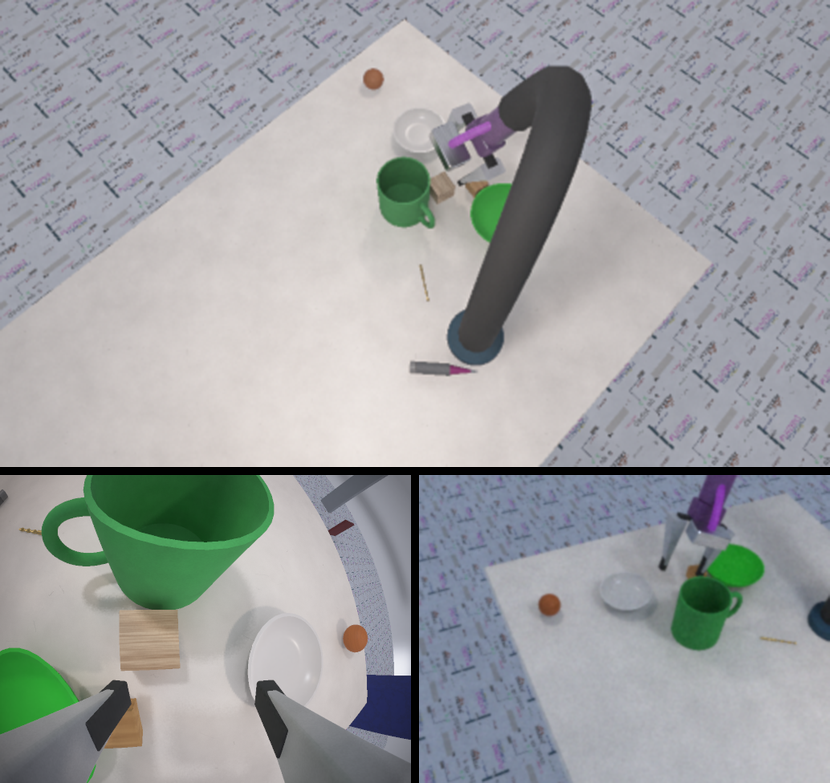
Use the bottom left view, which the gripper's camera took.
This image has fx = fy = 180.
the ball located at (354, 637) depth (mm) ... 178
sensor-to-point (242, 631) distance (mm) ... 157
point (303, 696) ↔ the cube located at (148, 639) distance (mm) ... 158
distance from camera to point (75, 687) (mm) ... 110
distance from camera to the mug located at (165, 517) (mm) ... 134
